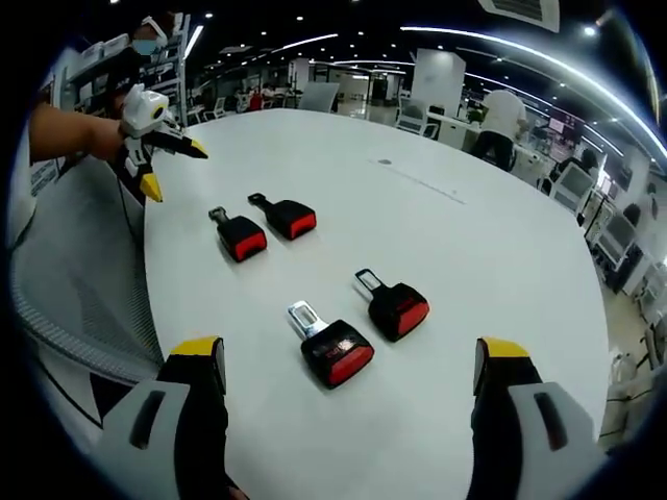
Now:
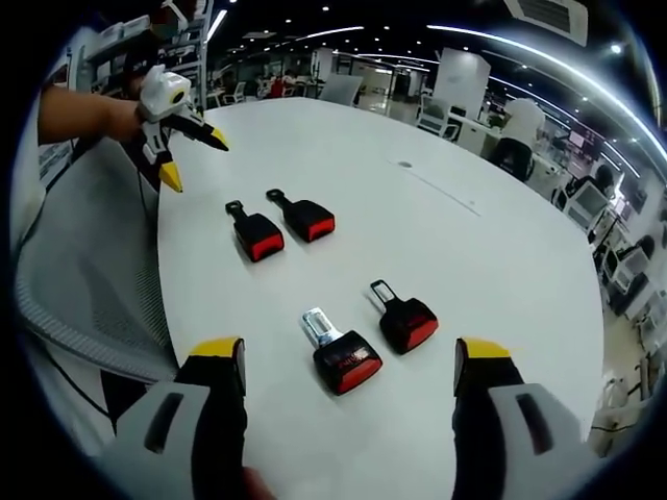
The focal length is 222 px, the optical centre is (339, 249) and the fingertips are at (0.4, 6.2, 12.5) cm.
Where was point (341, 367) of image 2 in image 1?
[330, 356]
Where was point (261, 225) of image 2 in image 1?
[243, 226]
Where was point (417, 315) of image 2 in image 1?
[406, 299]
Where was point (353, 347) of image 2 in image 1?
[341, 336]
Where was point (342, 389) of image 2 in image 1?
[333, 380]
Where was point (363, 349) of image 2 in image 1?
[351, 337]
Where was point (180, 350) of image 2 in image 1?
[168, 351]
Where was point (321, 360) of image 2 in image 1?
[309, 352]
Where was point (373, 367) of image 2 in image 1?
[365, 355]
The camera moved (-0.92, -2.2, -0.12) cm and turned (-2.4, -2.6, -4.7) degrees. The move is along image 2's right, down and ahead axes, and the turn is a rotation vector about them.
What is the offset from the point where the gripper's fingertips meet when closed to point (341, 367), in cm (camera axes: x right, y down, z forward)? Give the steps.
Same point in image 1: (330, 356)
Lens distortion: too large to triangulate
Depth ≈ 16.8 cm
Right of the camera ≈ 0.2 cm
Down from the camera ≈ 9.9 cm
Offset = (right, down, depth) − fingertips = (0.2, 9.9, 16.8) − (0.4, 6.2, 12.5) = (-0.2, 3.7, 4.3) cm
Is that point where the fingertips would close? no
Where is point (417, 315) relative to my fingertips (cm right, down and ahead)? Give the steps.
Same point in image 1: (406, 299)
Lens distortion: too large to triangulate
Depth ≈ 21.4 cm
Right of the camera ≈ 8.1 cm
Down from the camera ≈ 6.8 cm
Offset = (right, down, depth) − fingertips = (8.1, 6.8, 21.4) − (0.4, 6.2, 12.5) = (7.7, 0.6, 8.9) cm
Is that point where the fingertips would close? no
